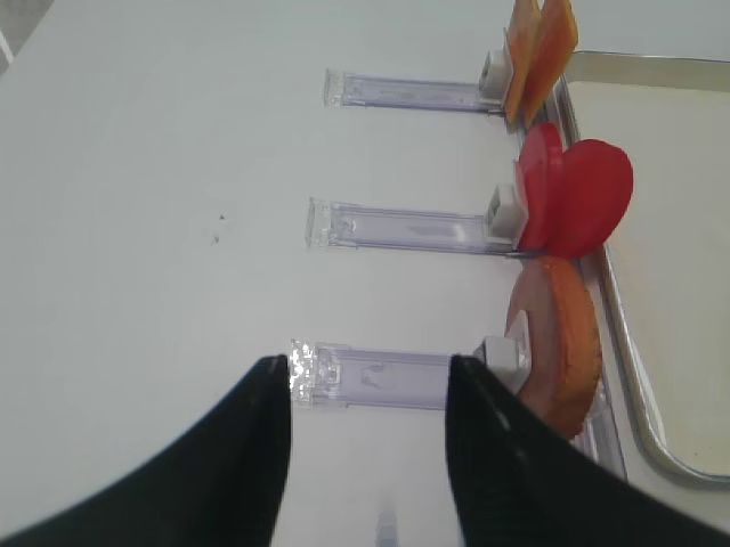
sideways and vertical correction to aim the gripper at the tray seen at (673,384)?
Translate 186 mm right and 130 mm down.

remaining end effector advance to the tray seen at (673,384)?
181 mm from the fingertips.

